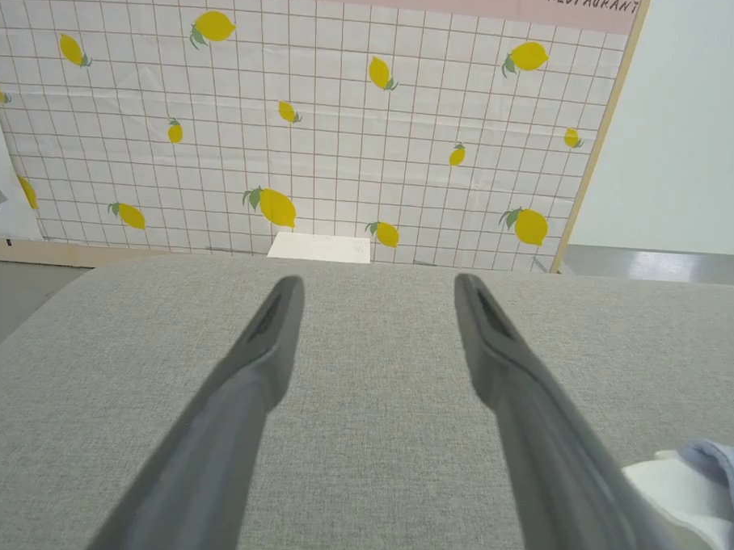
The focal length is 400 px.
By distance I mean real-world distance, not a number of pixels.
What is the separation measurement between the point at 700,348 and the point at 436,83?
0.637 meters

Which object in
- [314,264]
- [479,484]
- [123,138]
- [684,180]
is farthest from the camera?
[684,180]

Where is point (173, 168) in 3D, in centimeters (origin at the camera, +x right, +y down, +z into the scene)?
(-42.9, -23.7, 85.1)

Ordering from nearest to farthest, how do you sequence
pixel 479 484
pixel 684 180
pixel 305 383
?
pixel 479 484 < pixel 305 383 < pixel 684 180

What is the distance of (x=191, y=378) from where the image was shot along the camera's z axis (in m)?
0.267

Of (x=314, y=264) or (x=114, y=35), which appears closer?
(x=314, y=264)

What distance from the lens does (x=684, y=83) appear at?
934mm

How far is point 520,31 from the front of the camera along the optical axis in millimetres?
718

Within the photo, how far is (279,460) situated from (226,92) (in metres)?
0.759

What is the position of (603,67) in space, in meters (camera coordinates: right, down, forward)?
(0.466, -0.411, 0.751)

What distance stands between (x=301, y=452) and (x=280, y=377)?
159 millimetres

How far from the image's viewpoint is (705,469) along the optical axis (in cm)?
21.0

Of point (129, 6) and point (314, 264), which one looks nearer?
point (314, 264)

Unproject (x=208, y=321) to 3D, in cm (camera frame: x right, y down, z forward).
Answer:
(-13.0, 3.7, 32.0)

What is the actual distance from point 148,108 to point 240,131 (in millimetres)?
191

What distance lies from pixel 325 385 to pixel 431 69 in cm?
69.7

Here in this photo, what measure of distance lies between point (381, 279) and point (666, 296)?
299 mm

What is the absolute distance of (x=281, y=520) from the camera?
19.5cm

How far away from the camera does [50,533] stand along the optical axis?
0.592 feet

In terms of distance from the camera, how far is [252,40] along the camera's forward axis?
71.8 centimetres

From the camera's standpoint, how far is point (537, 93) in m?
0.775

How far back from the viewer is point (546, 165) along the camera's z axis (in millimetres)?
853

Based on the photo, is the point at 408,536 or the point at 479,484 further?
the point at 479,484
